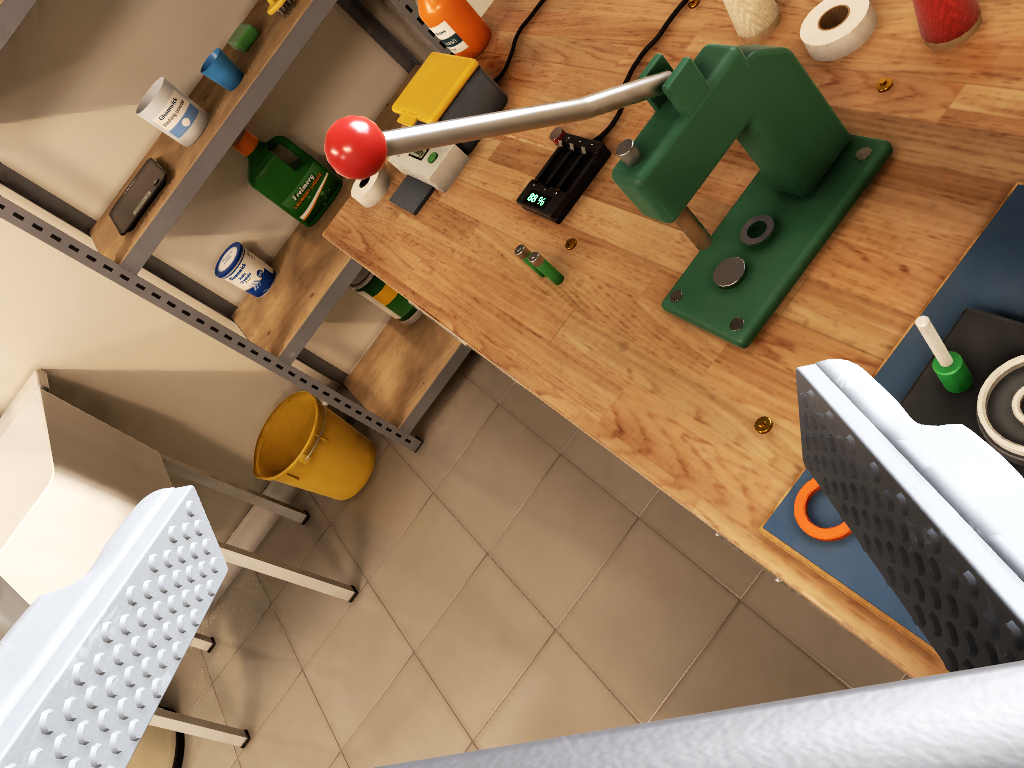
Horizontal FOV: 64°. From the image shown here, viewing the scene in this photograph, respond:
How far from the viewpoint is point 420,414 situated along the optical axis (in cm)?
232.1

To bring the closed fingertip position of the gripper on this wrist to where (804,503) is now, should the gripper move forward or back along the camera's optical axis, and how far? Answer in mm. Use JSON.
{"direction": "forward", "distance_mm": 448}

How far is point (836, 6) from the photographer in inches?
31.97

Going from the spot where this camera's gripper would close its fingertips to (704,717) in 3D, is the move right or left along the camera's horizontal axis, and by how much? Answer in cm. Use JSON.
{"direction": "right", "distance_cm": 1.7}

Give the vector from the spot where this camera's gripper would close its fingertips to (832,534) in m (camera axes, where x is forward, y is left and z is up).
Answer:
(0.423, -0.228, -0.089)

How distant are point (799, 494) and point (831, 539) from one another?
4.2cm

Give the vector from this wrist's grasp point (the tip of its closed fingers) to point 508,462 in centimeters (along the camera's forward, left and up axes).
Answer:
(195.1, 0.6, -18.6)

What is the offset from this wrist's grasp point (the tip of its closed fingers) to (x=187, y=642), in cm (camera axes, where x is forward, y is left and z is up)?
(-1.3, 5.2, -2.7)

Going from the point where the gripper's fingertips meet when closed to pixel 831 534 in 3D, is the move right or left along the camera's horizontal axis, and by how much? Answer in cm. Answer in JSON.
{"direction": "right", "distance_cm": 22.8}

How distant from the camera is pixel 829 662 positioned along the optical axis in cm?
138.5

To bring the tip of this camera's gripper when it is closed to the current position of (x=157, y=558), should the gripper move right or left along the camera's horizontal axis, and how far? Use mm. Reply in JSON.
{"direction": "left", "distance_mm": 55}

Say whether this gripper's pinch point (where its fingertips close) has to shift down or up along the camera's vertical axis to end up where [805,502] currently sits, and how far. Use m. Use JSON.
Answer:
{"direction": "down", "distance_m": 0.070}

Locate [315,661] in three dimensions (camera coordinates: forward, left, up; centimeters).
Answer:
(222.4, 53.5, -75.6)

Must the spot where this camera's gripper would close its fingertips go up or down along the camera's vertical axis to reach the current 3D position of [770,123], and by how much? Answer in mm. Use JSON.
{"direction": "up", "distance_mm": 230}

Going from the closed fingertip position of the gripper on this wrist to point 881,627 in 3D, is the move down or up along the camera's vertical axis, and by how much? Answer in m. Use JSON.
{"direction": "down", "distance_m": 0.146}

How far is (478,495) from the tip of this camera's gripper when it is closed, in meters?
1.986

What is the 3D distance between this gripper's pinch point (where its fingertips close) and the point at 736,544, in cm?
53.0

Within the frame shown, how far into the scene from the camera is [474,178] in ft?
3.772
